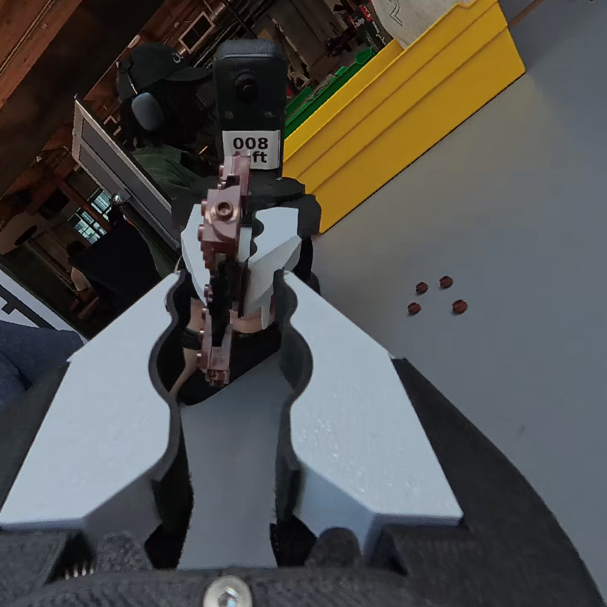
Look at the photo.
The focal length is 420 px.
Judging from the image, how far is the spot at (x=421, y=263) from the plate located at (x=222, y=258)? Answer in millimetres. Looks like 227 millimetres.
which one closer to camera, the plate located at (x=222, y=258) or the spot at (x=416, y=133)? It's the plate located at (x=222, y=258).
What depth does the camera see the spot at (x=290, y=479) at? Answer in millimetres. I'd estimate 72 millimetres.
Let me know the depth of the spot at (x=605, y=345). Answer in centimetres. Looks like 19.2 centimetres.
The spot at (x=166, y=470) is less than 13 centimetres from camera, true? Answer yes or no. Yes
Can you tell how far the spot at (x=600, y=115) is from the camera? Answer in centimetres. 32.8 centimetres.
